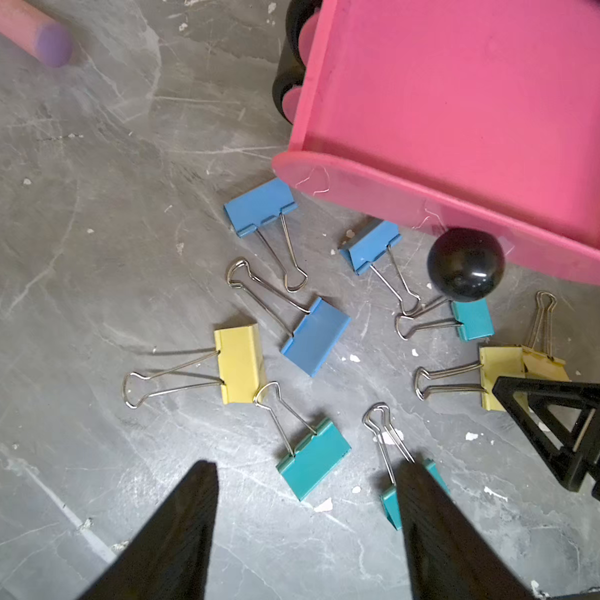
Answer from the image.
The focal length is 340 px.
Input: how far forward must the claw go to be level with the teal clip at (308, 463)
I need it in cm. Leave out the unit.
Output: 10.2
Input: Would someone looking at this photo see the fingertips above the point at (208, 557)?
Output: yes
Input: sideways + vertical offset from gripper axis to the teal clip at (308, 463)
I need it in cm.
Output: right by 0.5 and down by 12.6
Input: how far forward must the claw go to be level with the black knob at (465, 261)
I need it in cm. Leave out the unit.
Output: 6.2
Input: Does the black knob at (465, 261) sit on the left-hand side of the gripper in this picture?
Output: no
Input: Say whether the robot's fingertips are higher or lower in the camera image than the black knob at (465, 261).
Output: lower
